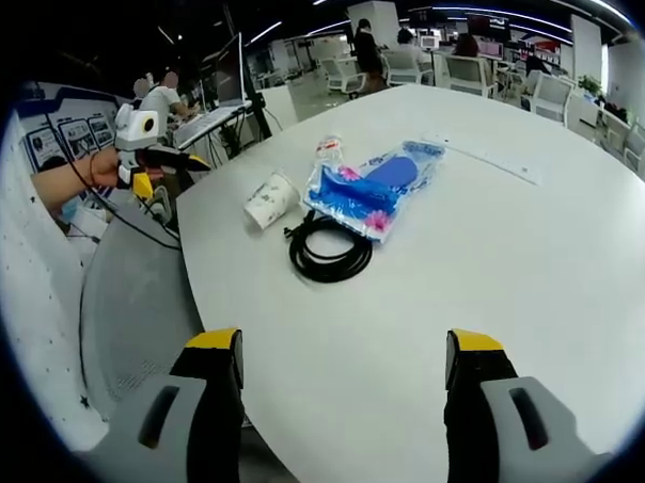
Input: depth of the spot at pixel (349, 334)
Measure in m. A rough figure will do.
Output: roughly 0.22 meters
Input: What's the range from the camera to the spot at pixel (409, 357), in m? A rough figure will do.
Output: roughly 0.19 meters
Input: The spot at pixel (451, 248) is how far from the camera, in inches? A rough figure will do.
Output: roughly 10 inches
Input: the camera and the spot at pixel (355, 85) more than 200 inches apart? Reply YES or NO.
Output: NO
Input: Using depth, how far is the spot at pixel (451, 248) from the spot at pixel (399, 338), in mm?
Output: roughly 133 millimeters
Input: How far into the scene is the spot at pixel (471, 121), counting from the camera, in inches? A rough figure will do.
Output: roughly 19 inches
